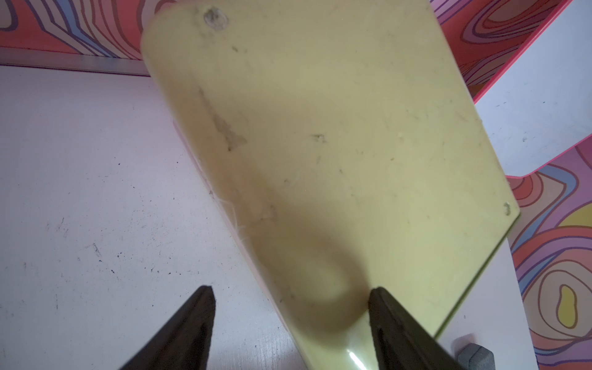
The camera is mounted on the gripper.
What depth does the camera see the point at column 128, row 135 at (cm)?
26.9
What depth does the camera see the point at column 130, row 16 at (cm)?
24.3
What depth does the camera see the point at column 353, row 209 at (cm)?
10.5
What depth does the camera see the point at column 324, row 233 at (cm)?
9.7
What depth does the camera see the point at column 125, row 273 at (cm)?
24.6
What depth does the camera see the point at column 530, row 139 at (cm)?
37.1
